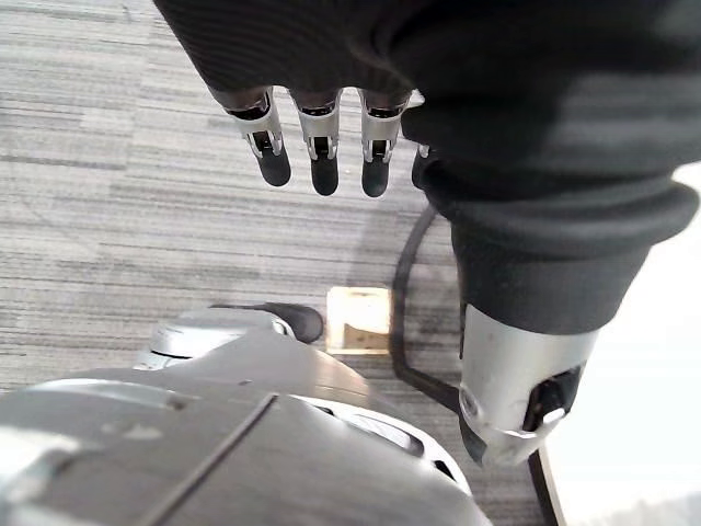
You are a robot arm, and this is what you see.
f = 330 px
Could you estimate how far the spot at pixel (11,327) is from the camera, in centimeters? Roughly 51.6 centimeters.
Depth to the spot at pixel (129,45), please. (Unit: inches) Roughly 22.7 inches.
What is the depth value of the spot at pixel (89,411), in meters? Roughly 0.100 meters.
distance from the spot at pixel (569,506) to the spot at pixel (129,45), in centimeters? Roughly 84.2 centimeters.
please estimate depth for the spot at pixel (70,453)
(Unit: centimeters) Roughly 8.0 centimeters.
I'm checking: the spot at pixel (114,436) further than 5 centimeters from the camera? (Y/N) Y.
